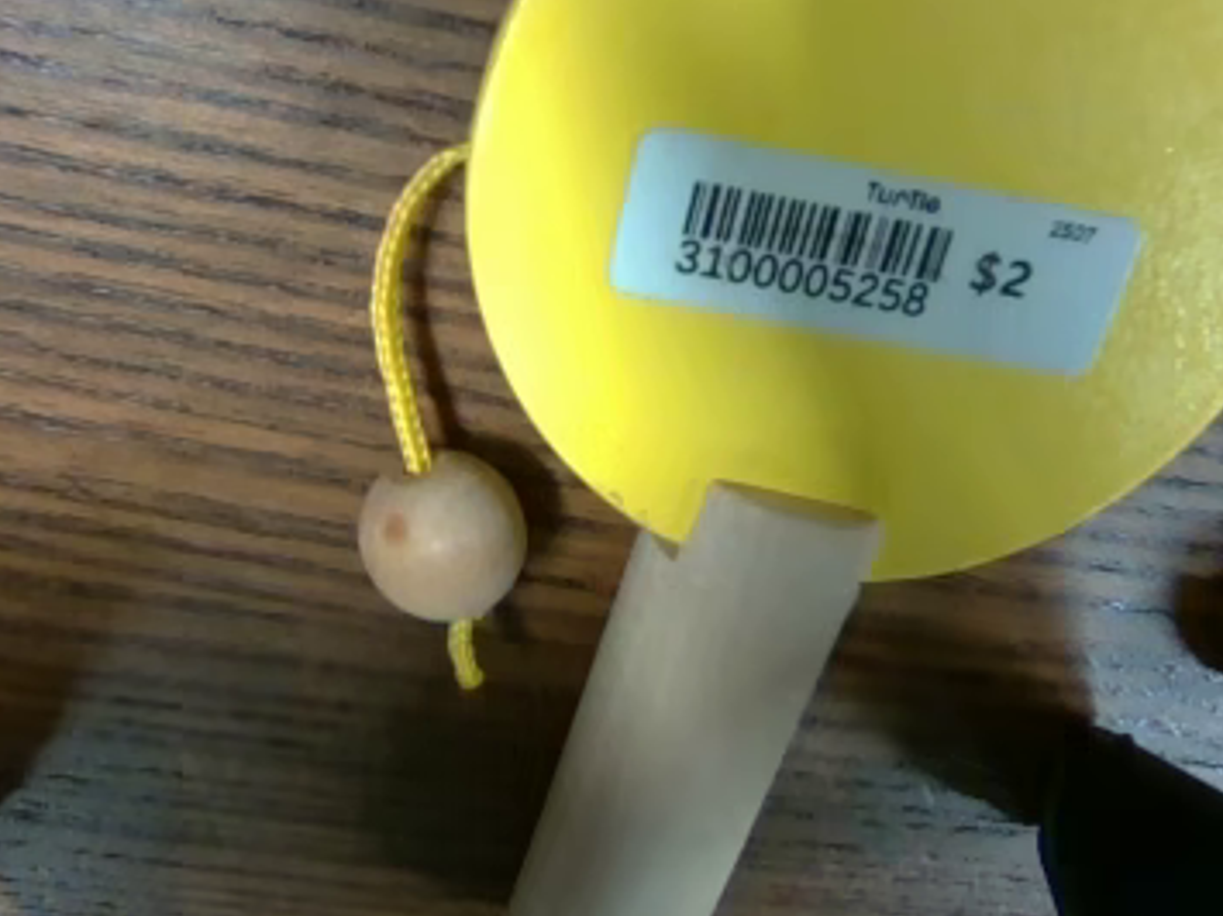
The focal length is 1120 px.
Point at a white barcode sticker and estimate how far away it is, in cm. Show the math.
Location: (794, 239)
Opposite edges: (626, 206), (1117, 298)
Size in the image = sqrt((1117 - 626)^2 + (298 - 206)^2) = 500 px
Physical size ≈ 3.0 cm
Distance = focal length * physical size / size in the image = 1120 * 3.0 / 500 = 6.7 cm
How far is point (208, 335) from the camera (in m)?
0.079
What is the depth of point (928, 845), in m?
0.101
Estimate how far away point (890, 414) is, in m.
0.068
